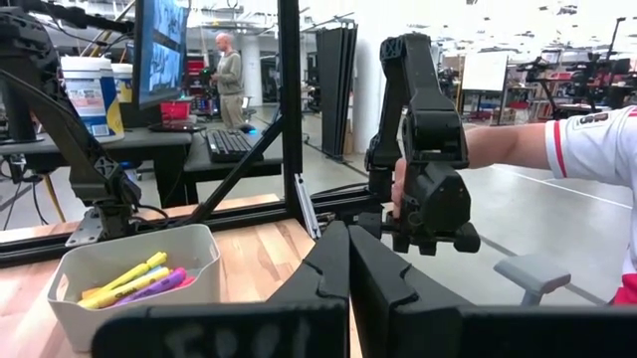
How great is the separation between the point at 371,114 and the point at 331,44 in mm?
961

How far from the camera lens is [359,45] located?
3867mm

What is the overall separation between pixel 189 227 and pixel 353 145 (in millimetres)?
3776

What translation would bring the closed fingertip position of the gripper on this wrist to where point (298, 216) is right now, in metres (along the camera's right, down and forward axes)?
(-0.064, 0.060, 0.635)

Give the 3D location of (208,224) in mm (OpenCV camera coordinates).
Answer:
(-237, 89, 677)

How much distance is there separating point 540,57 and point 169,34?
16.132 ft

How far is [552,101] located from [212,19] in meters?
4.56

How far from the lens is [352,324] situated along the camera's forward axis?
0.43m

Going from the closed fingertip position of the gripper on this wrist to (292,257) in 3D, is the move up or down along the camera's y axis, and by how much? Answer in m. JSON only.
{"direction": "down", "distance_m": 0.119}

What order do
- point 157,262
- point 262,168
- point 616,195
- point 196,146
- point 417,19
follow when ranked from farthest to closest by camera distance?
point 417,19 → point 616,195 → point 196,146 → point 262,168 → point 157,262

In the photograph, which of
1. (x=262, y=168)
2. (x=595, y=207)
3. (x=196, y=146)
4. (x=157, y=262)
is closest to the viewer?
(x=157, y=262)

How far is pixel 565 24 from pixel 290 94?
523.8 cm

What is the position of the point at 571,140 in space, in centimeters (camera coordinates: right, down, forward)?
(39.6, -6.6, 50.5)

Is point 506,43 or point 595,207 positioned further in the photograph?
point 506,43

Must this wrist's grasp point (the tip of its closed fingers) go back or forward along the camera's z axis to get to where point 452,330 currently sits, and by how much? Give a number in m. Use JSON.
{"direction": "back", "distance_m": 0.070}

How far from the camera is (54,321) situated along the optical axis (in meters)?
0.43

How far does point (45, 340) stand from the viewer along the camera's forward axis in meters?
0.40

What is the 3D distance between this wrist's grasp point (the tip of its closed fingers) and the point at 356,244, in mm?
21

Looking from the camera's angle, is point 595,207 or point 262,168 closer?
point 262,168

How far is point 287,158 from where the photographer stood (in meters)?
0.71

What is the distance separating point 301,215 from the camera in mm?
736

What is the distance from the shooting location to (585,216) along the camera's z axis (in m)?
2.81

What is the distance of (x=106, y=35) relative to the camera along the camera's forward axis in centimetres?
101.3

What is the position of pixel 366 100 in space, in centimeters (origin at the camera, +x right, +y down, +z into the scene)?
(55.6, -99.8, 395.9)

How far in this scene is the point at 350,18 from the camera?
402.9 centimetres

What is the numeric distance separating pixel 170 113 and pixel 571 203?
3547 millimetres
